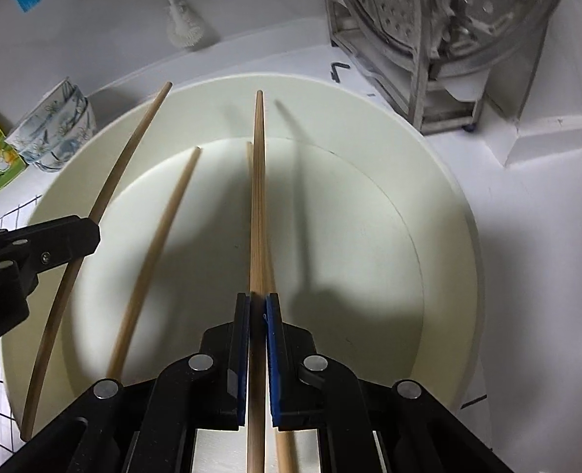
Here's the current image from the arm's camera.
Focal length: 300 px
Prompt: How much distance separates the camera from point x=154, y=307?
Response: 18.2 cm

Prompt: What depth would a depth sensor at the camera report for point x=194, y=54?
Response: 34.0 cm

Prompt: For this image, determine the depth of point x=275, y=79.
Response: 19.4 cm

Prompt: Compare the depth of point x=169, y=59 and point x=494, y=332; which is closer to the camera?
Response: point x=494, y=332

